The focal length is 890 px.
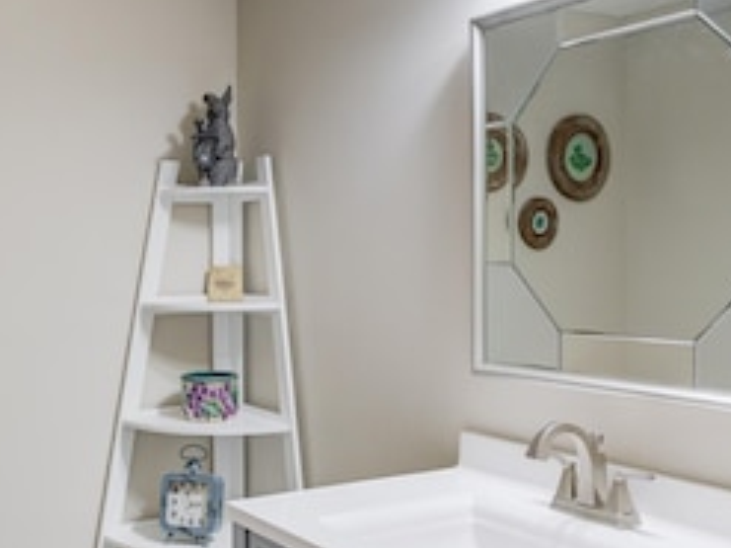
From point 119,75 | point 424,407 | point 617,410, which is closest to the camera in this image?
point 617,410

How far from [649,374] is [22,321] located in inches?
62.7

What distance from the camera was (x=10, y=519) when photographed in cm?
232

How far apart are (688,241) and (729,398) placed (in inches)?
10.4

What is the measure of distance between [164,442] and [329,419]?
572mm

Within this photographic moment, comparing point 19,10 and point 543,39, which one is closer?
point 543,39

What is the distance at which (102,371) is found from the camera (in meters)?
2.47

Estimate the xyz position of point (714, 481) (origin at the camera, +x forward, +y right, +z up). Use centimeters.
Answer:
(151, 55, -33)

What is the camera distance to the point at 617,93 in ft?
5.50

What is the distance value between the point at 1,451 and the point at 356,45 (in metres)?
1.42

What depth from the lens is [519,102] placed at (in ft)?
6.05

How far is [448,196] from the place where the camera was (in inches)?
79.4

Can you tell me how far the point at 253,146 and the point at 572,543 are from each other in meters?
1.56

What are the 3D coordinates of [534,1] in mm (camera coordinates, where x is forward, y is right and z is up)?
(1770, 318, 528)

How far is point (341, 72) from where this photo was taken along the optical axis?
2.30 meters

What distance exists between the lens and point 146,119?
255 centimetres

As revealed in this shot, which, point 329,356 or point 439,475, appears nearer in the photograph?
point 439,475

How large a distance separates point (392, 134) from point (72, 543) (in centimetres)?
143

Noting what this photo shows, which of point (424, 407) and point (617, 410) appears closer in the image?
point (617, 410)

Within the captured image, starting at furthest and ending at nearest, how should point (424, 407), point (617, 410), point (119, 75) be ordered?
1. point (119, 75)
2. point (424, 407)
3. point (617, 410)

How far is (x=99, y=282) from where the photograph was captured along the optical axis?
246 cm

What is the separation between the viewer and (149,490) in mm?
2597

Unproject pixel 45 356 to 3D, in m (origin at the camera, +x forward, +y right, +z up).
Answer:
(2.38, -0.88, -0.23)
